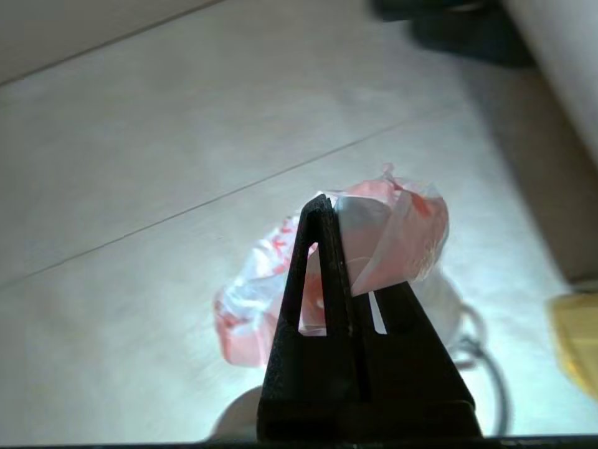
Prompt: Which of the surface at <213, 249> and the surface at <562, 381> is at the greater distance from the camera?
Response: The surface at <213, 249>.

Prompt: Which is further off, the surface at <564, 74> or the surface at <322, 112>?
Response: The surface at <322, 112>.

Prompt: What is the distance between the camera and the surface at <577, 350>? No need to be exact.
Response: 57cm.

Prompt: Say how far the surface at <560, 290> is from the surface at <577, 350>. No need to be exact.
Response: 11cm.

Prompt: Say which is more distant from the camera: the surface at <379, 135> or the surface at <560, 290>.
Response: The surface at <379, 135>.

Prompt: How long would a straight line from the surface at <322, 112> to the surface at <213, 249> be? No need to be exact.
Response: 34cm.

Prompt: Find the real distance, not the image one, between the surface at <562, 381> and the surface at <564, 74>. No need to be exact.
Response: 50cm.

